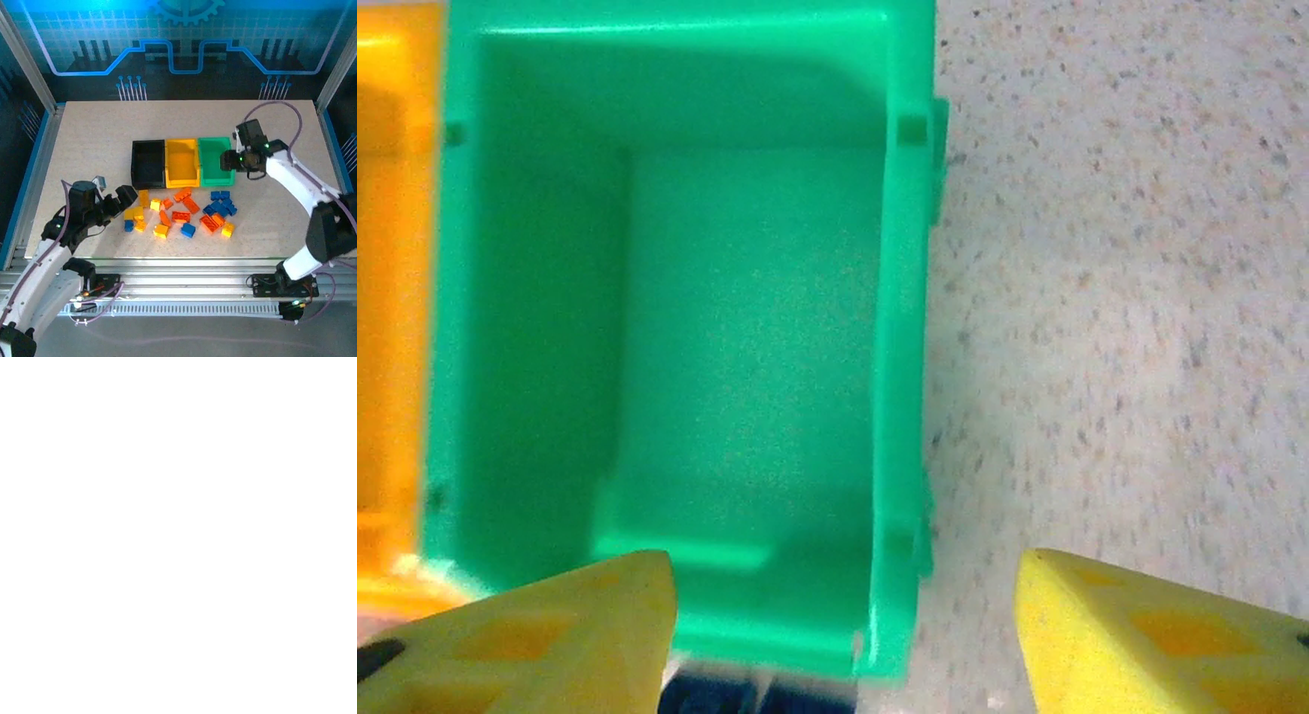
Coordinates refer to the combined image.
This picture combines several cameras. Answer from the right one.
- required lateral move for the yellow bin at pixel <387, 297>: Left
